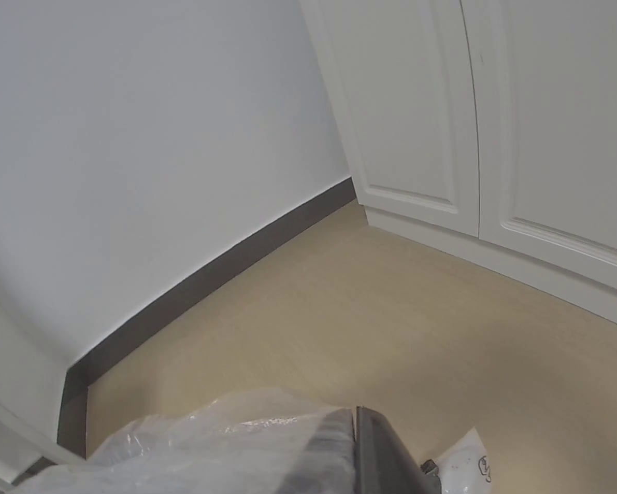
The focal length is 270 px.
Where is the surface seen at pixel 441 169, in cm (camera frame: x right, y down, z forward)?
(26.7, -16.4, 49.9)

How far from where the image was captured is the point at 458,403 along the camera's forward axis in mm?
330

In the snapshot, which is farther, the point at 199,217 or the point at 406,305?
the point at 199,217

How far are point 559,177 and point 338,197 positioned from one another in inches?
30.36

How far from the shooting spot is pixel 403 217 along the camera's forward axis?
69.6 centimetres

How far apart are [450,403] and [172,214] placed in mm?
802

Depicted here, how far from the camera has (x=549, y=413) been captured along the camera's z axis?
24.8 centimetres

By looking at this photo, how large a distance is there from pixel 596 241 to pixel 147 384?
102.8cm

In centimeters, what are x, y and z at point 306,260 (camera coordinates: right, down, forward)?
(-0.5, 4.1, 82.0)

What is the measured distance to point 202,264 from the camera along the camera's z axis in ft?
2.71

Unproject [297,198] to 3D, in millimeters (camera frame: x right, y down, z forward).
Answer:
(-41, -169, 935)

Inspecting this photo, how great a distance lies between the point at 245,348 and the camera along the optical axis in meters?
0.60

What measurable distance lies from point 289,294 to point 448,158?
50.6cm

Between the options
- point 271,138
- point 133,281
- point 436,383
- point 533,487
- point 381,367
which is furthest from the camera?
point 271,138

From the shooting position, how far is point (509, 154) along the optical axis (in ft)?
1.17

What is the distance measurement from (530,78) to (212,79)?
74.1 cm

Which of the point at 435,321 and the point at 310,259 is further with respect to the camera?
the point at 310,259

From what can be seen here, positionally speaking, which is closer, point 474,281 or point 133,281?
point 474,281

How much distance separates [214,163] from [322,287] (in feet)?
1.54

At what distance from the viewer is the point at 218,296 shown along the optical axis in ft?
2.74

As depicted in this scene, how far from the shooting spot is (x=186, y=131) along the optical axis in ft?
2.26

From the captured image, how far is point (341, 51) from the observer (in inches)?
21.10

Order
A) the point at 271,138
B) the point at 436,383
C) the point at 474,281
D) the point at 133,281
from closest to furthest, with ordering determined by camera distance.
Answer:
1. the point at 436,383
2. the point at 474,281
3. the point at 133,281
4. the point at 271,138
